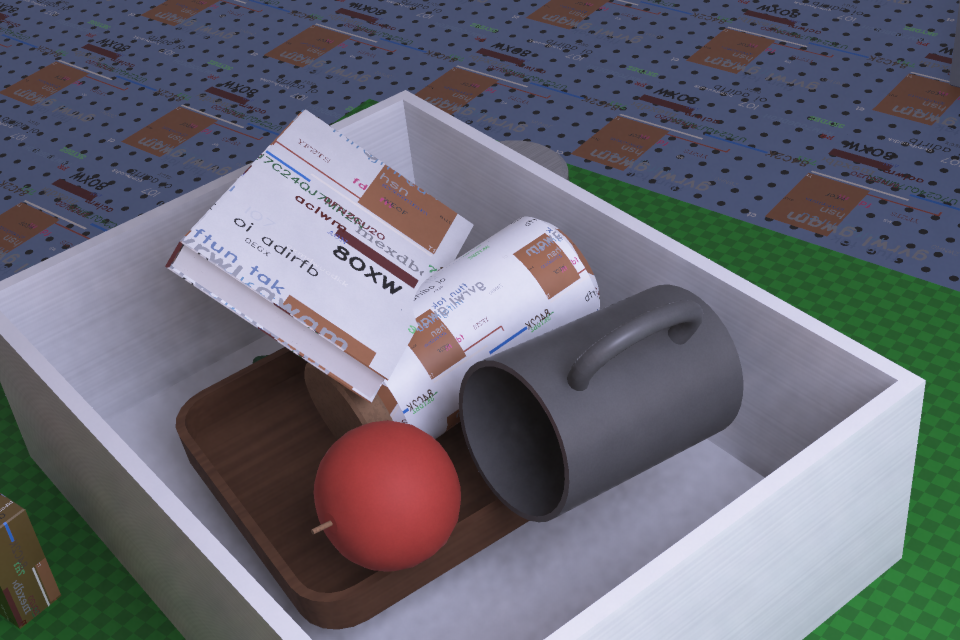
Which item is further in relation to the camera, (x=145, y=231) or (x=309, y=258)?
(x=145, y=231)

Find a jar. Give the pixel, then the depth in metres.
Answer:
(469,326), 0.724 metres

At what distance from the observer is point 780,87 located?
2586 millimetres

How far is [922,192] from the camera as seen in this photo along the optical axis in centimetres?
228.6

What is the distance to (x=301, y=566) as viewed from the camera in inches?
27.85

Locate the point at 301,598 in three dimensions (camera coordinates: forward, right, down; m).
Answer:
(0.671, -0.085, 0.132)

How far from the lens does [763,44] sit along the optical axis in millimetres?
2718

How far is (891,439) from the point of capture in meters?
0.652

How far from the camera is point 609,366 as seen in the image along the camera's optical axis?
64.0 cm

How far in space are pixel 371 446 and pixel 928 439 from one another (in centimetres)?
33.1

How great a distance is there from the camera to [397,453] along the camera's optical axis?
63.8 centimetres

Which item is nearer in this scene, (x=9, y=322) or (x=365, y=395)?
(x=365, y=395)

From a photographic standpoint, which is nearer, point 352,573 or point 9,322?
point 352,573

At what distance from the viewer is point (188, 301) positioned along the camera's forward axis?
2.814 ft

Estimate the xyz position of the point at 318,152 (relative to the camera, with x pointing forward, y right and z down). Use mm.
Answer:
(785, -89, -93)

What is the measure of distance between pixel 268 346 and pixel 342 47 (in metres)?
2.058

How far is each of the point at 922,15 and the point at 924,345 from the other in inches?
82.00

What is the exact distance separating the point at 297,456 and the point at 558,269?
0.174 meters
